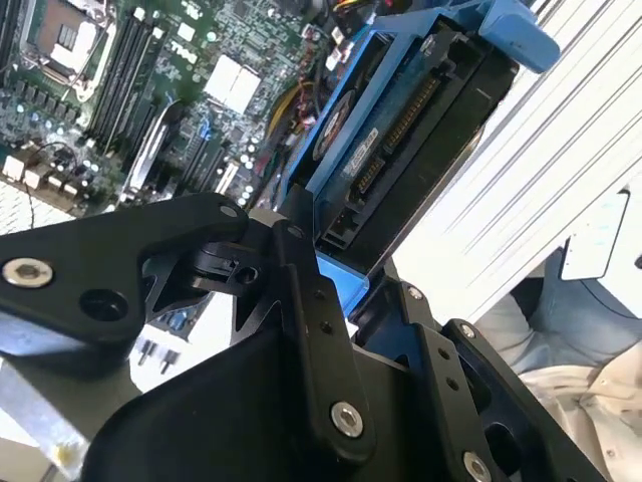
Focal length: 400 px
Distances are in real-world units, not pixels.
Compute the norm of the vector from point (251,376) to point (260,293). Say it as you would aloud.
thirty-seven millimetres

What's the distance to point (107,189) from the camera position? Say it as you would aloud.
four hundred sixty-two millimetres

Any idea how far point (170,150) is from point (107,189)? Say it as you would aloud.
ninety-four millimetres

I'd like the distance from the camera to point (66,305). Say it as you would aloud.
sixty-two millimetres

What's the spatial distance between point (66,305) and point (226,388)? Say it as you would aloud.
twenty-nine millimetres

How far away does point (226,388) sit from the point where this was shot? Say it as you would aloud.
sixty-eight millimetres

Which is closest to the camera between point (504,281) and point (260,293)?
point (260,293)

